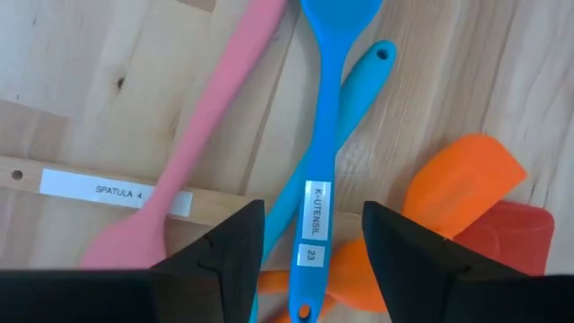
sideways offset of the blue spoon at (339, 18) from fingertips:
Right 14 mm
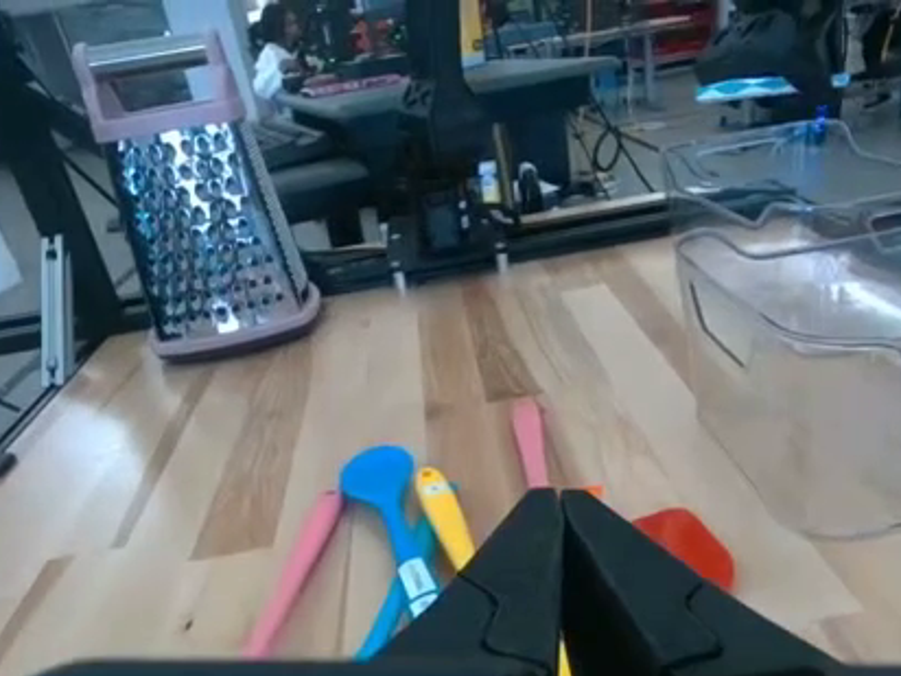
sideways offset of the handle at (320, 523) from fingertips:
Left 107 mm
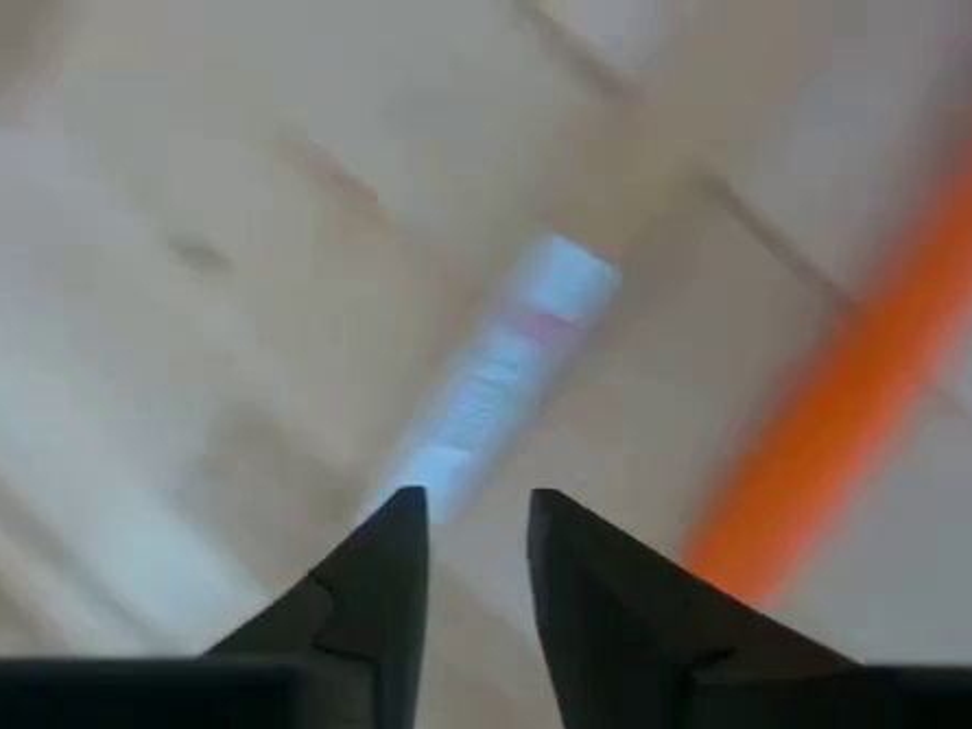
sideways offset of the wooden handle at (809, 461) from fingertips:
Right 61 mm
